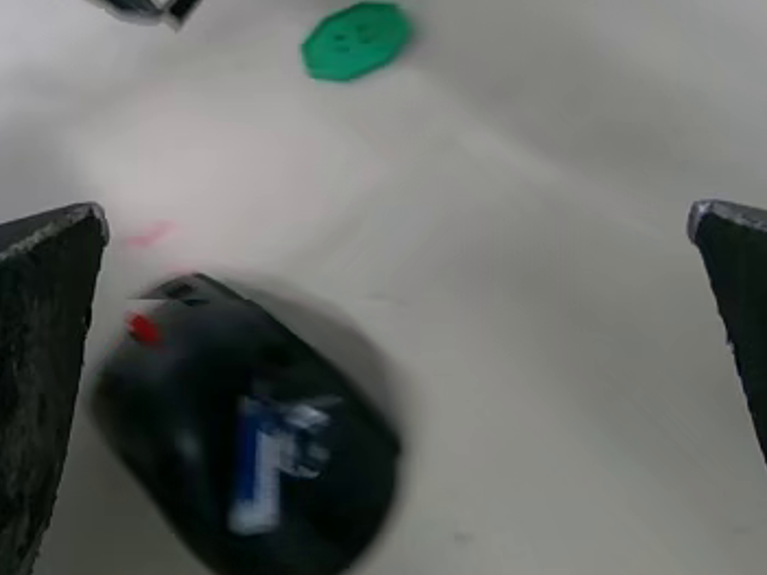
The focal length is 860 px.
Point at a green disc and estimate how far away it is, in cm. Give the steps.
Location: (357, 42)
Opposite edges: (304, 67), (407, 15)
Size in the image = sqrt((407 - 304)^2 + (67 - 15)^2) = 115 px
Physical size: about 4.7 cm
Depth = focal length * physical size / size in the image = 860 * 4.7 / 115 = 35.1 cm
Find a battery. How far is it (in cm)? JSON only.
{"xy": [265, 458], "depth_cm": 21.4}
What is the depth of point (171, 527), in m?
0.243
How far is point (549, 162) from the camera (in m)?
0.272
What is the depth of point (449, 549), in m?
0.207
